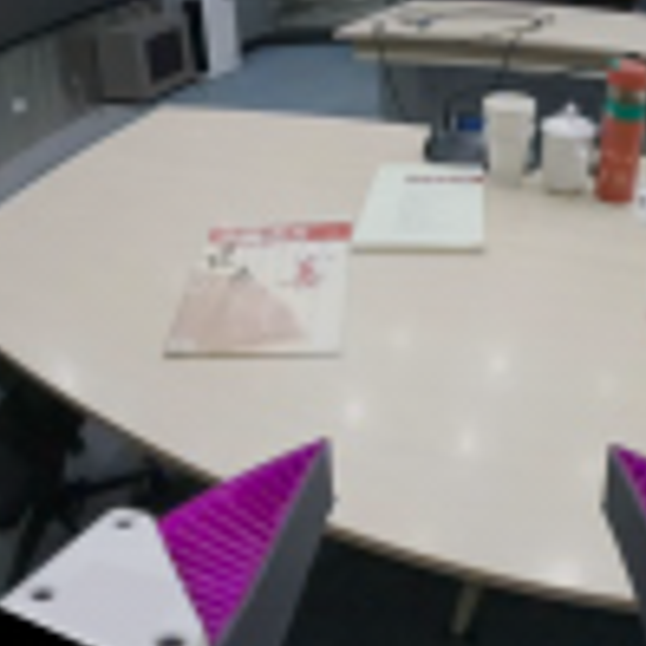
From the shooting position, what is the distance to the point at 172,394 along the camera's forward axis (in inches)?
24.26

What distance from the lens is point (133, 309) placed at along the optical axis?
747mm

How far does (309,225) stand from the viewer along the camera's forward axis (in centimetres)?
85.0

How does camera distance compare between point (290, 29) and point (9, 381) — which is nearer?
point (9, 381)

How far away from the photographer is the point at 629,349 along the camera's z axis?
55.9cm

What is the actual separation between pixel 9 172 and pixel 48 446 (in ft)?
11.00

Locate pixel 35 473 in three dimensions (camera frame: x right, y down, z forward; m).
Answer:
(-0.547, 0.288, 0.923)

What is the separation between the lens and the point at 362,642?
1044 mm

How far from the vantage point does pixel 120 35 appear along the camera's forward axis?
372.3 cm

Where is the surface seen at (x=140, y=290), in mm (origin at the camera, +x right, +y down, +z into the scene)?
(-263, -38, 783)

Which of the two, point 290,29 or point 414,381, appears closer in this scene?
point 414,381

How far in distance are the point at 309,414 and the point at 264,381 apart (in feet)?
0.24

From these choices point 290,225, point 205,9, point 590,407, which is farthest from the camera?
point 205,9

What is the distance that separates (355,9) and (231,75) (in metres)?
1.61

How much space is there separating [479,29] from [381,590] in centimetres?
190.1

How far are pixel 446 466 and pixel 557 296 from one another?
28.2 centimetres

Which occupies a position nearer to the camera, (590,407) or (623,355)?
(590,407)

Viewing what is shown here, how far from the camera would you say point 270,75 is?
4.14 meters

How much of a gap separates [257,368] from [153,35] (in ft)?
13.08

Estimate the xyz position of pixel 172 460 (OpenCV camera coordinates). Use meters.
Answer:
(-0.158, 0.140, 0.558)

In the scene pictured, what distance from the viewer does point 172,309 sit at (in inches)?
28.93

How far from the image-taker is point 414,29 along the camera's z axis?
195.4cm

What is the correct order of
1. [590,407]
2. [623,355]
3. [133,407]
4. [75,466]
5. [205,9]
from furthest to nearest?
[205,9] > [75,466] > [133,407] > [623,355] > [590,407]
